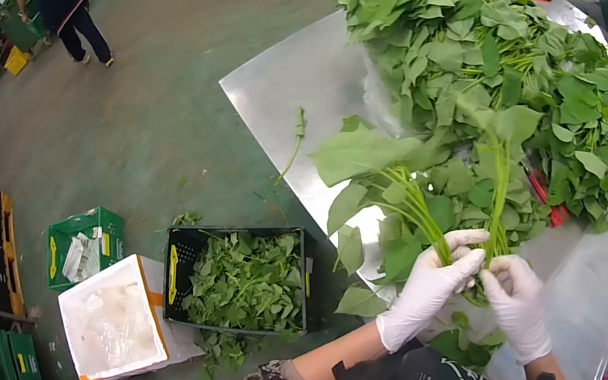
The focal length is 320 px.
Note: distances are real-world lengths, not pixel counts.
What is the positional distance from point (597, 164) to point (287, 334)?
3.106 feet

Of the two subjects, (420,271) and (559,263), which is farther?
(559,263)

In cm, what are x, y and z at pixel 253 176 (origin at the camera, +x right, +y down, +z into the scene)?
(-25.0, -6.5, 156.4)

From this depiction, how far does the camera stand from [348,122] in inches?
24.95

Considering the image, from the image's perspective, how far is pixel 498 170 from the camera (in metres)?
0.279

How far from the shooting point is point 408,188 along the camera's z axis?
12.61 inches

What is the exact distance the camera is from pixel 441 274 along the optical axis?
30.0 cm

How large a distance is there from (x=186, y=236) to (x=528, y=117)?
4.219ft

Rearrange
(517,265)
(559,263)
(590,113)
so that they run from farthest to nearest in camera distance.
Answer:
(559,263) → (590,113) → (517,265)

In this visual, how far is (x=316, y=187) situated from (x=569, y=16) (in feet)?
3.065

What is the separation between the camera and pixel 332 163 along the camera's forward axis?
0.326 metres

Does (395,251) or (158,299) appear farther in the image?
(158,299)

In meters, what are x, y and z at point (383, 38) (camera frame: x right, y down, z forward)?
(0.129, -0.262, 0.489)

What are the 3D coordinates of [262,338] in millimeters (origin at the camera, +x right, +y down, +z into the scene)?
(-199, 607, 1208)

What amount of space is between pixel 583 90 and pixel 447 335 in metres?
0.488

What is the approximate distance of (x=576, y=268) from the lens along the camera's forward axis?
411 mm

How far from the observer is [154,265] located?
1.145 metres

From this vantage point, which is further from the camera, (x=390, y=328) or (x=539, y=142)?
(x=539, y=142)

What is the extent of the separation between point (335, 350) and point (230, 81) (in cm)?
63.3

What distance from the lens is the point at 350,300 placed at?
51.0cm

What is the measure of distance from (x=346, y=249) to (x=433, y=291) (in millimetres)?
235

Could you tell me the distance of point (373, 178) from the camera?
33.7 centimetres

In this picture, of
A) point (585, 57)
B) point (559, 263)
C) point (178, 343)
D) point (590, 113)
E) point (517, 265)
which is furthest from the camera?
point (178, 343)
